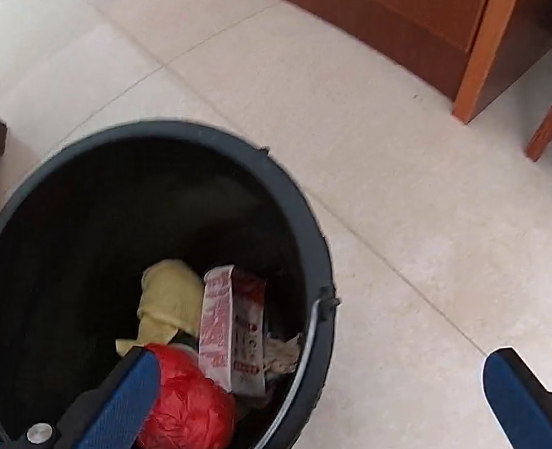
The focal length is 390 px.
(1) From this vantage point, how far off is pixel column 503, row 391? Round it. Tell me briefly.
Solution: Approximately 0.08 meters.
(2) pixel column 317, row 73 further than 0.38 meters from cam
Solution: Yes
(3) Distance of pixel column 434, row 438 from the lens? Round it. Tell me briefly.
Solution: 0.34 meters from the camera.
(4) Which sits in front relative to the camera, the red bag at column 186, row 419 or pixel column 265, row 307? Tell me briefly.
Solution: the red bag at column 186, row 419
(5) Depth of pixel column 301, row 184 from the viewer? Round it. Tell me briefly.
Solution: The depth is 0.50 meters.
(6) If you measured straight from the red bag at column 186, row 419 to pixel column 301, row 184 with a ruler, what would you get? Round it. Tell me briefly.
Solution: It comes to 0.34 meters.
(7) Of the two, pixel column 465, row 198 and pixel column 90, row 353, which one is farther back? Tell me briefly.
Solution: Pixel column 465, row 198 lies farther out.
